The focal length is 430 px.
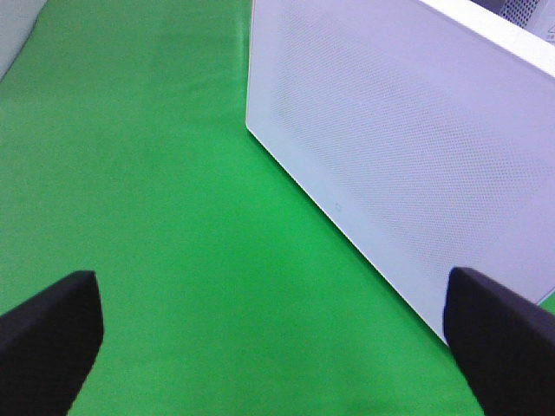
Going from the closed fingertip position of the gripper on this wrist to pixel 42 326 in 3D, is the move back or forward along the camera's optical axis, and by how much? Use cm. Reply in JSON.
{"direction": "back", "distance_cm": 2.9}

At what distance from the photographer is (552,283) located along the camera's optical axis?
0.261 meters

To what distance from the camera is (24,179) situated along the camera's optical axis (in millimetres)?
459

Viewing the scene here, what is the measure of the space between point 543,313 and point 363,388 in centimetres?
29.2

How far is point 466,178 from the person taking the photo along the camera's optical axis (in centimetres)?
28.2

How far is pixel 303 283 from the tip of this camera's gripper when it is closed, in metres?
0.292

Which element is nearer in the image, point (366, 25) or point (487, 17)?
point (487, 17)

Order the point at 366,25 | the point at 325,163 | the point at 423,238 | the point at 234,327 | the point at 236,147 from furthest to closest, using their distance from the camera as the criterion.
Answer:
the point at 236,147 → the point at 325,163 → the point at 234,327 → the point at 423,238 → the point at 366,25

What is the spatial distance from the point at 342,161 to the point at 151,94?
303 millimetres

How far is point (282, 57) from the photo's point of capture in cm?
40.3

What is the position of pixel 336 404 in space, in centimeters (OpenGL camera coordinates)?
(4.8, -17.0, -34.1)

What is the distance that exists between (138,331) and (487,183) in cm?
29.4

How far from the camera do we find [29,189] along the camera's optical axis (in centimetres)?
45.1

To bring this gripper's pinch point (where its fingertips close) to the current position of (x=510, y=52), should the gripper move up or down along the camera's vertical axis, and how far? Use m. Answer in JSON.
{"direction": "up", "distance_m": 0.104}

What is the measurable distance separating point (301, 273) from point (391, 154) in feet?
0.492

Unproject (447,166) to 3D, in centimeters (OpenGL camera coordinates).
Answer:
(11.6, 1.5, -29.2)

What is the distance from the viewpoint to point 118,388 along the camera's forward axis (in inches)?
13.23

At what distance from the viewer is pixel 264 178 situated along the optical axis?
48.7 cm

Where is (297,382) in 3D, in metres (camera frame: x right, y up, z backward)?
(0.017, -0.157, -0.349)

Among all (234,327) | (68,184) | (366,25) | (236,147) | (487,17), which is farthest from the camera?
(236,147)

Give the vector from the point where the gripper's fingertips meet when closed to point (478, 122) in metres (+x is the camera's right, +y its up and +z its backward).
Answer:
(0.122, 0.072, -0.138)

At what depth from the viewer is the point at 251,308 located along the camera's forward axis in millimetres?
386

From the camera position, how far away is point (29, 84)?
0.559 metres

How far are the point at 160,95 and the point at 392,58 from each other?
35.8 cm

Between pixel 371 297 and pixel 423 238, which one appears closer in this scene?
pixel 423 238

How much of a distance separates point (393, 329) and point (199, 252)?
19.3 centimetres

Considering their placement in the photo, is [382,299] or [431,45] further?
[382,299]
